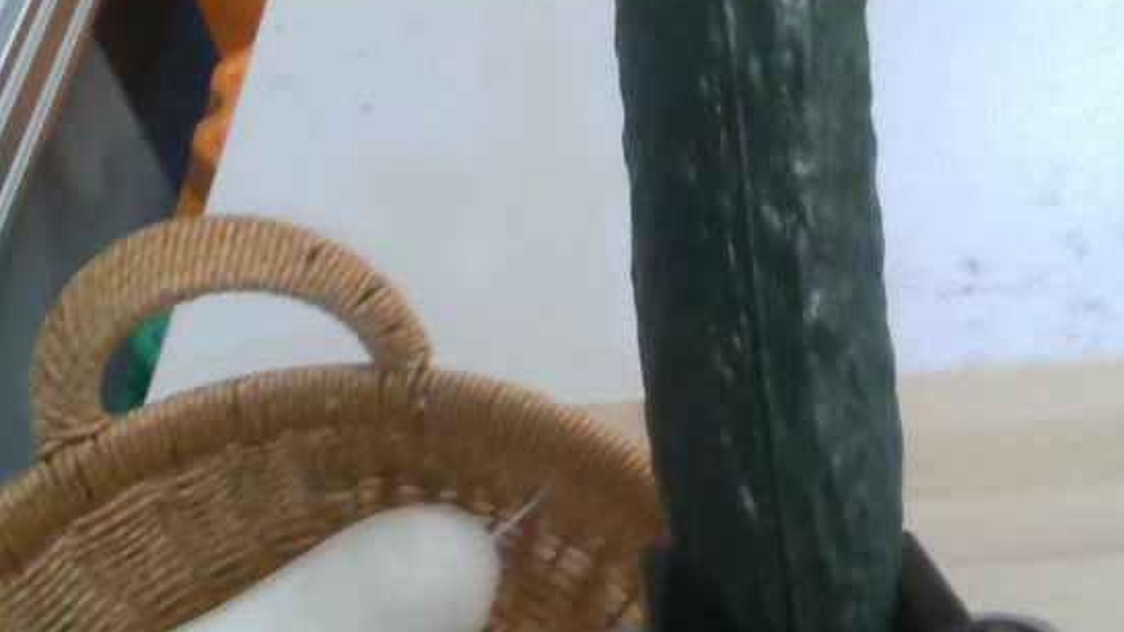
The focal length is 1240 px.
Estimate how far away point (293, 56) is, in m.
0.575
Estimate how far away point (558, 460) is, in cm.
35.8
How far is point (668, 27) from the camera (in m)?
0.147
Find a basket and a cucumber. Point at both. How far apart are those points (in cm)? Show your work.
Basket: pixel (147, 515), depth ≈ 37.3 cm
Cucumber: pixel (742, 3), depth ≈ 14.3 cm
Gap across the image ≈ 16.4 cm
Depth gap = 37.3 - 14.3 = 23.0 cm
Distance = √(gap across the image² + depth gap²) = √(16.4² + 23.0²) = 28.2 cm
